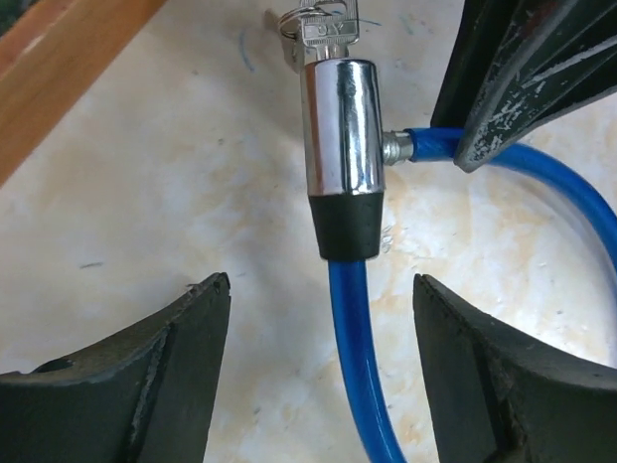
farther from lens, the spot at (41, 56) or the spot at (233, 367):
spot at (233, 367)
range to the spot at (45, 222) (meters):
0.155
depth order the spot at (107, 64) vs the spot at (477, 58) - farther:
spot at (107, 64)
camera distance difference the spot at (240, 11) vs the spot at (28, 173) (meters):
0.024
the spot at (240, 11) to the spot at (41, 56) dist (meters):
0.087
